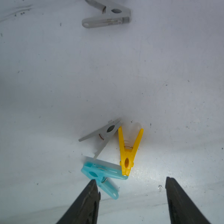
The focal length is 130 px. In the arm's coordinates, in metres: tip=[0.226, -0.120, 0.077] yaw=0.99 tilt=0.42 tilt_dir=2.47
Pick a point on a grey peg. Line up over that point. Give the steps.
Grey peg: at (106, 133)
Spot straight below the gripper: (126, 155)
Error right in the image ≈ -0.024 m
Error up in the image ≈ 0.024 m
Image right, in the arm's axes = (cos(yaw), sin(yaw)) = (cos(0.99), sin(0.99)) = (0.549, 0.836)
Image up, in the arm's axes = (-sin(yaw), cos(yaw)) = (-0.836, 0.549)
Move = error right * image right + error up * image up = -0.024 * (0.549, 0.836) + 0.024 * (-0.836, 0.549) = (-0.033, -0.007) m
Target = tip + move = (0.226, -0.120) + (-0.033, -0.007) = (0.193, -0.127) m
Length of the move = sqrt((-0.033)^2 + (-0.007)^2) = 0.034 m
Lined up to begin with (within 0.02 m)? 0.034 >= 0.02, so no
